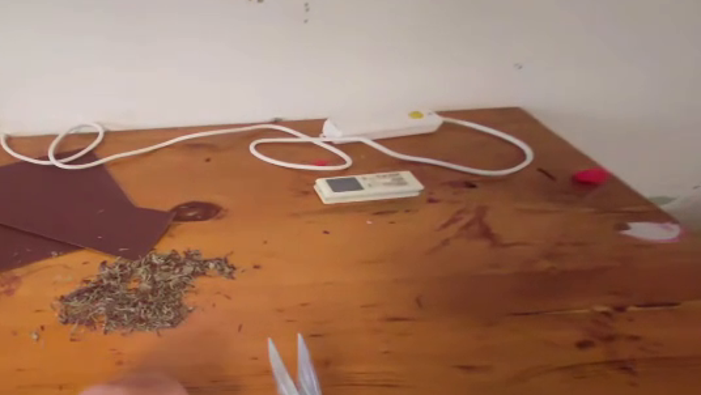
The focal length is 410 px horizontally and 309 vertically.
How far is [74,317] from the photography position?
0.32 metres

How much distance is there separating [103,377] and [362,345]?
0.24 metres

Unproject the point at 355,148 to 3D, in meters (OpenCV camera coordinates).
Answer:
(0.000, -0.090, 0.700)

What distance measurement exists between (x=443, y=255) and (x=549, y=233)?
13.4 centimetres

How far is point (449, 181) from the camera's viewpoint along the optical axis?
2.166 feet

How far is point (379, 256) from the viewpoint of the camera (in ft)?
1.66

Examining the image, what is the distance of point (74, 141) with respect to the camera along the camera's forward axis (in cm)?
58.2

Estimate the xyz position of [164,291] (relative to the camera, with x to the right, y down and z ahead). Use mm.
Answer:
(-174, 118, 382)

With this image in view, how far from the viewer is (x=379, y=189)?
0.59 metres

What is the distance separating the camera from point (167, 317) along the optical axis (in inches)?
13.98

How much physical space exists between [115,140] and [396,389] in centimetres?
57.6

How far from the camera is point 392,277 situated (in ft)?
1.59

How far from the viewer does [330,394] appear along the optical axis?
1.109 feet

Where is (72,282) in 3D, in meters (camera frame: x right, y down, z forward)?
(-0.276, 0.104, 0.361)

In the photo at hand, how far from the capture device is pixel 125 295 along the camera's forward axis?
0.36m

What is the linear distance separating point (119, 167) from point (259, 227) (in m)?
0.24
